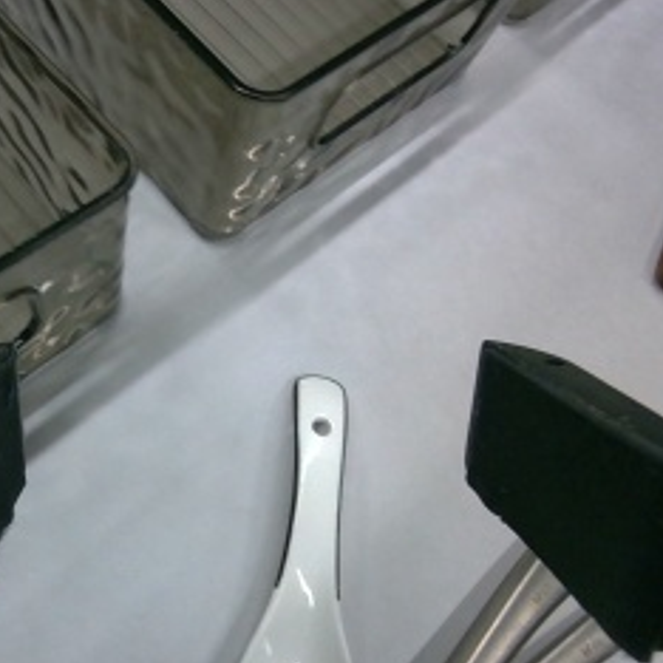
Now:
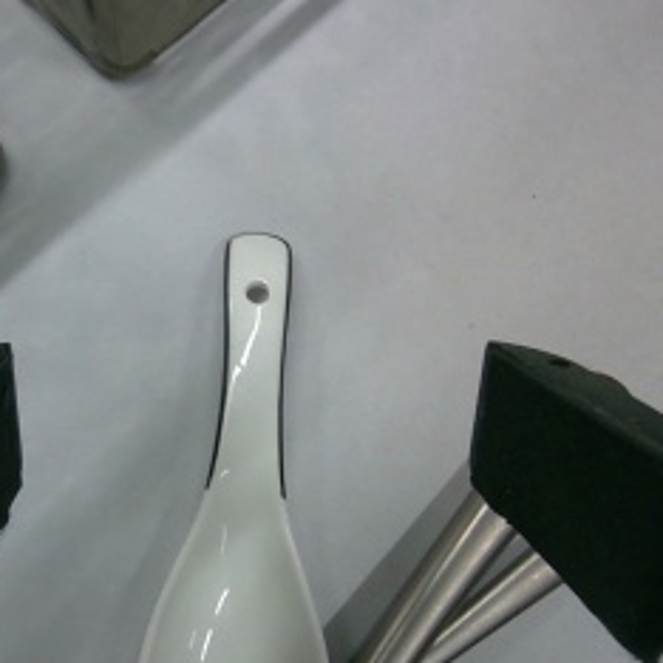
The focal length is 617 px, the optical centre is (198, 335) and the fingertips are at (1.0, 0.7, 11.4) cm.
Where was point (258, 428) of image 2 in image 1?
[320, 537]
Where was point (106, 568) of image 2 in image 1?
[185, 653]
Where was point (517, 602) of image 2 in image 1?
out of view
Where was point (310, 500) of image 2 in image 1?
[354, 604]
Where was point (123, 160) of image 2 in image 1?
[213, 306]
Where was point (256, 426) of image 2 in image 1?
[319, 535]
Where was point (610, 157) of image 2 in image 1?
[590, 340]
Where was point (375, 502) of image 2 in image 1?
[409, 608]
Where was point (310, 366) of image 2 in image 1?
[358, 490]
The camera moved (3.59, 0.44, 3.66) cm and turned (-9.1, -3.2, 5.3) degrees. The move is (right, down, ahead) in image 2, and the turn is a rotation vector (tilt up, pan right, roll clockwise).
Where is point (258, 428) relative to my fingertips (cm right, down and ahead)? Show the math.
Same point in image 1: (320, 537)
Lens distortion: small
Corrected for the turn = (320, 537) rotated by (9.1, 3.2, -5.3) degrees = (364, 422)
Disparity in x = 364 - 258 = 106 px
Pixels from centre = 364 - 198 = 166 px
Depth = (focal length * move right - pixels from centre * move ahead) / disparity = (617 * 3.59 - 166 * 3.66) / 106 = (2215.03 - 607.56) / 106 = 1607.47 / 106 = 15.2 cm
Right of the camera = (x - centre x) * depth / focal length = (258 - 198) * 15.2 / 617 = 1.5 cm
Down from the camera = (y - centre y) * depth / focal length = (428 - 335) * 15.2 / 617 = 2.3 cm
Offset = (right, down, depth) - fingertips = (1.5, 2.3, 15.2) - (1.0, 0.7, 11.4) = (0.5, 1.6, 3.8) cm
Between the fingers? no
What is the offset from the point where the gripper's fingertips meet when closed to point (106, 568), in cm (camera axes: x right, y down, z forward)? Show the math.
Same point in image 1: (185, 653)
Lens distortion: small
Corrected for the turn = (185, 653) rotated by (9.1, 3.2, -5.3) degrees = (242, 536)
Disparity in x = 242 - 106 = 136 px
Pixels from centre = 242 - 198 = 44 px
Depth = (focal length * move right - pixels from centre * move ahead) / disparity = (617 * 3.59 - 44 * 3.66) / 136 = (2215.03 - 161.04) / 136 = 2053.99 / 136 = 15.1 cm
Right of the camera = (x - centre x) * depth / focal length = (106 - 198) * 15.1 / 617 = -2.3 cm
Down from the camera = (y - centre y) * depth / focal length = (568 - 335) * 15.1 / 617 = 5.7 cm
Offset = (right, down, depth) - fingertips = (-2.3, 5.7, 15.1) - (1.0, 0.7, 11.4) = (-3.3, 5.0, 3.7) cm
Between the fingers? no
